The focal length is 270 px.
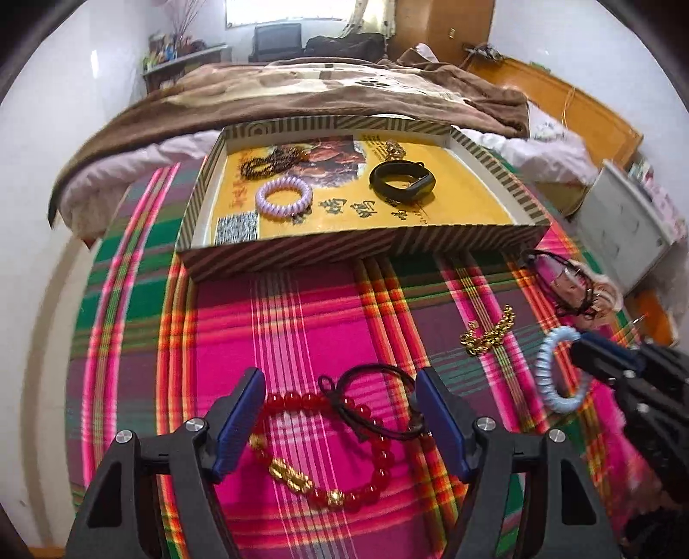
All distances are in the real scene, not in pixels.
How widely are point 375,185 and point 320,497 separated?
244 mm

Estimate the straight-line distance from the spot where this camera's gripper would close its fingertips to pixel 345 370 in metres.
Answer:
0.02

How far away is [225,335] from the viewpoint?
15.5cm

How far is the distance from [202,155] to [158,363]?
0.47 metres

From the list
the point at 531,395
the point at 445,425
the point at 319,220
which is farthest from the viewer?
the point at 319,220

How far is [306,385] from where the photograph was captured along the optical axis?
0.468 ft

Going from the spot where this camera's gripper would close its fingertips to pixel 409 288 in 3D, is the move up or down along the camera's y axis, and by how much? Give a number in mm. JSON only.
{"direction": "up", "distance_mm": 43}

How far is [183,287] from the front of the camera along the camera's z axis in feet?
0.56

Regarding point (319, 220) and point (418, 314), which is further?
point (319, 220)

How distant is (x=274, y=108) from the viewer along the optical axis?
0.49 meters

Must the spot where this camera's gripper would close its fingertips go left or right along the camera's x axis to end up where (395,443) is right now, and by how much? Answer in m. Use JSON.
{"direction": "right", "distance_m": 0.030}

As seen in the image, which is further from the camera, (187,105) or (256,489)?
(187,105)

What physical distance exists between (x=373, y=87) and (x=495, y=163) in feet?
2.67

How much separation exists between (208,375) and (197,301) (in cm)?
5.6

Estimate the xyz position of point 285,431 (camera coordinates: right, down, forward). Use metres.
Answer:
(-0.030, 0.070, 0.127)

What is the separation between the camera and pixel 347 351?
6.10 inches

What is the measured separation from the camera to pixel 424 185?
22.3cm

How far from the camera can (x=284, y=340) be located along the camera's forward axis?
0.16 m

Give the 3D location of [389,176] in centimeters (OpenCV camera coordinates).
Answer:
(5.0, -13.0, 25.1)

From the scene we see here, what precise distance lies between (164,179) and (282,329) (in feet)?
0.89

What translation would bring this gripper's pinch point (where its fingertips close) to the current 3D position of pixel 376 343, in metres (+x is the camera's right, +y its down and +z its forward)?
(0.022, -0.009, 0.029)

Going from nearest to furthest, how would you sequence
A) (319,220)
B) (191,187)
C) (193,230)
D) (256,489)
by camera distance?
(256,489) → (193,230) → (319,220) → (191,187)

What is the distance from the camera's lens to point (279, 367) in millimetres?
147

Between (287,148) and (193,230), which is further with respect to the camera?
(287,148)

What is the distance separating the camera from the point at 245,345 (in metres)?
0.15

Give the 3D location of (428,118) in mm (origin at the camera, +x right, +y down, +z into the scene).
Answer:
(241, -504, 575)

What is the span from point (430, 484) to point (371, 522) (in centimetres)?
3.8
